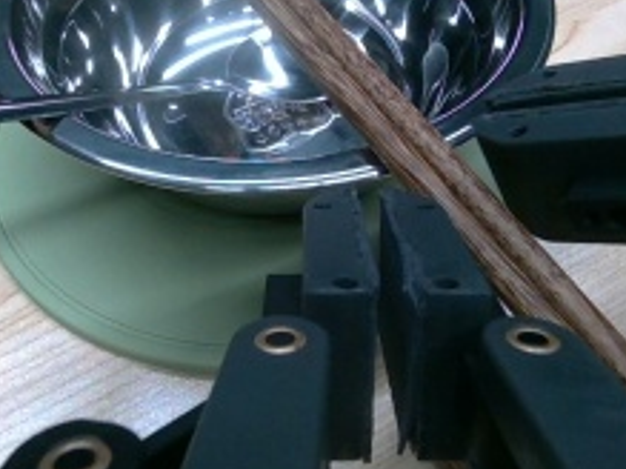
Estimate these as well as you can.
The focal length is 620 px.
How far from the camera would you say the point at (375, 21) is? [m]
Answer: Roughly 0.19m
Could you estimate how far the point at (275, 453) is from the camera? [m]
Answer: Roughly 0.05m
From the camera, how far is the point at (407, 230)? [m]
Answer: Roughly 0.08m
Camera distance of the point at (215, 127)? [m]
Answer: Roughly 0.17m
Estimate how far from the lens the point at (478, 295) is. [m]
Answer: Roughly 0.07m
